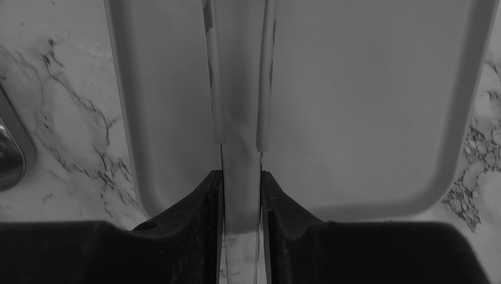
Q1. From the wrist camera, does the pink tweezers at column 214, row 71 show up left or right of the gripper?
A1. left

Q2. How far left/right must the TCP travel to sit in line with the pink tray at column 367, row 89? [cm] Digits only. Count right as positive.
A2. 8.1

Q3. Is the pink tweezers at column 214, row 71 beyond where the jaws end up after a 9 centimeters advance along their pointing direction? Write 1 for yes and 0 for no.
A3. 0

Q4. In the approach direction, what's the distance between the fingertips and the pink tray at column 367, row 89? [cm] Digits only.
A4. 5.3

